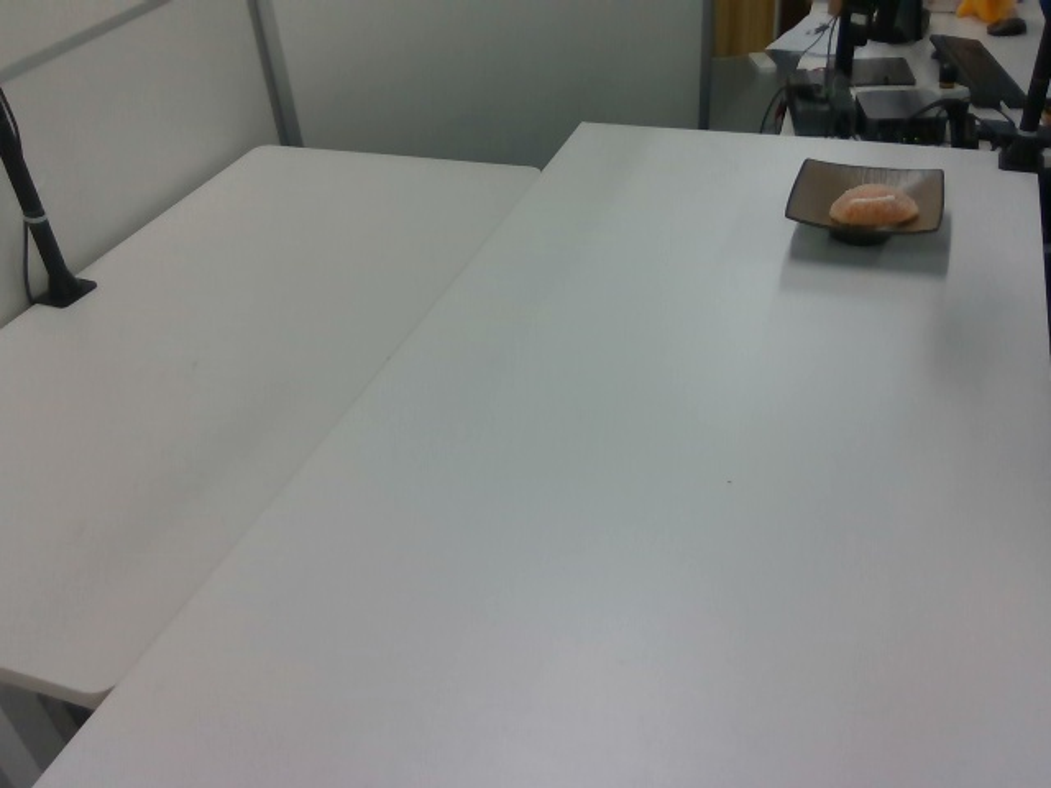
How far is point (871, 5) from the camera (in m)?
1.088
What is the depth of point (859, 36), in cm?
112.1
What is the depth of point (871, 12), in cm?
110.3
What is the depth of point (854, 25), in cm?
111.8
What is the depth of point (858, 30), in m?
1.119
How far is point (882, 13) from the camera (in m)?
1.191
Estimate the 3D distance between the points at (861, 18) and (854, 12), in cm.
1.0
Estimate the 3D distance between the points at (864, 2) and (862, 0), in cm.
0.4
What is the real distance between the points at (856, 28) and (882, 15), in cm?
10.0
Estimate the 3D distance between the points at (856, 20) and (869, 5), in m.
0.031
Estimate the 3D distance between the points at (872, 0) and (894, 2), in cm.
9.8
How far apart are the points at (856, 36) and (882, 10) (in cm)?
10.0
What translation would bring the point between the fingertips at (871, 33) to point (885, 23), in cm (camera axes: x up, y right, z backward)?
2.1, 2.7, -2.6
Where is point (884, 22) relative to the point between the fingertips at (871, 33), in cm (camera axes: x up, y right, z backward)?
2.3, 2.5, -2.6
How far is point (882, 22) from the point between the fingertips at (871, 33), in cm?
4.3
